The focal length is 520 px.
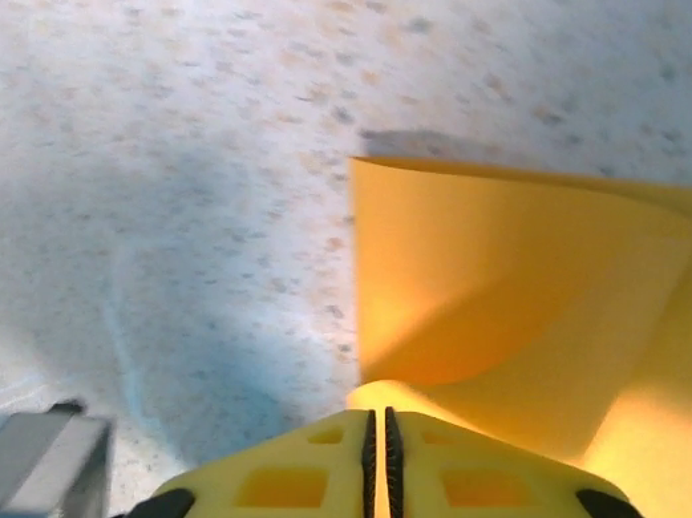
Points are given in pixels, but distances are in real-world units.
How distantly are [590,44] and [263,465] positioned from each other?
0.269ft

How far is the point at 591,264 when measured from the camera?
0.288 feet

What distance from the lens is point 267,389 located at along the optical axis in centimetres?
17.5

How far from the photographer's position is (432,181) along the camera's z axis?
0.346ft

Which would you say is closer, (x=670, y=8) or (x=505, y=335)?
(x=670, y=8)

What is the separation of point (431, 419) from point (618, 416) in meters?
0.037

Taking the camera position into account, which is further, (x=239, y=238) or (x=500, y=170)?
(x=239, y=238)

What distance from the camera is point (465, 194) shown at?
0.100 metres

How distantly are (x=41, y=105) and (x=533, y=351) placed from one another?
23.0 centimetres

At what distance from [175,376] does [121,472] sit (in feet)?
0.385

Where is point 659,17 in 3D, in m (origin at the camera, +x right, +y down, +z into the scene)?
(0.048, -0.037, 0.075)

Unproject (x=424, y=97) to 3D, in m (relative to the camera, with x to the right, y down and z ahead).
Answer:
(0.016, -0.033, 0.106)

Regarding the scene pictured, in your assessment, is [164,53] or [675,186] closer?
[675,186]

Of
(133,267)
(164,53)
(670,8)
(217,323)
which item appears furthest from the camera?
(133,267)

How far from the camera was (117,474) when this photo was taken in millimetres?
300

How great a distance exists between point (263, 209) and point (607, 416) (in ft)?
0.330

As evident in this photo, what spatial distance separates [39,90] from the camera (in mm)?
228

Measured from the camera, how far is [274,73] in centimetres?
13.2

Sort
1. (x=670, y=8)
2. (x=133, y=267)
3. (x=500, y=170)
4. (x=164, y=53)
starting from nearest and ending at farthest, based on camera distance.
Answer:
(x=670, y=8) → (x=500, y=170) → (x=164, y=53) → (x=133, y=267)

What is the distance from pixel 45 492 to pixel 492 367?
3.78 inches

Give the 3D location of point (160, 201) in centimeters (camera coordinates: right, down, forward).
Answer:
(-6.6, -2.1, 18.7)

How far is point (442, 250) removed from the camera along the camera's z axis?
0.107 metres

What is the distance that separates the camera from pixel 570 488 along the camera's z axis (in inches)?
2.41
